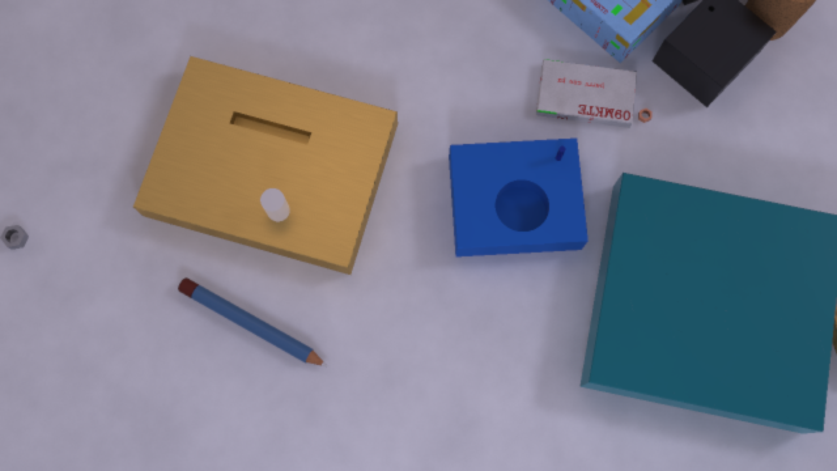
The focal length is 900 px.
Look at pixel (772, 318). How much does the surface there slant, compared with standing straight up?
90 degrees.
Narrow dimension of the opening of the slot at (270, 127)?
1.0 centimeters.
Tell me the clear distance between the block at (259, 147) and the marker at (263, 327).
3.7 centimeters.
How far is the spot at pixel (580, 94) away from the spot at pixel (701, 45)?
9.8 centimeters.
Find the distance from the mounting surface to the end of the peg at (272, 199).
2.8 centimeters.
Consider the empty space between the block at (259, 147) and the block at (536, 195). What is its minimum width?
4.6 centimeters.
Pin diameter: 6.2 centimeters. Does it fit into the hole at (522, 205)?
Nope.
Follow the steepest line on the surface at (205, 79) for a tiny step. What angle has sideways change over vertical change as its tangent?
90 degrees.
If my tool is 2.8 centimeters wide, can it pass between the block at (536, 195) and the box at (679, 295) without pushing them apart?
Nope.
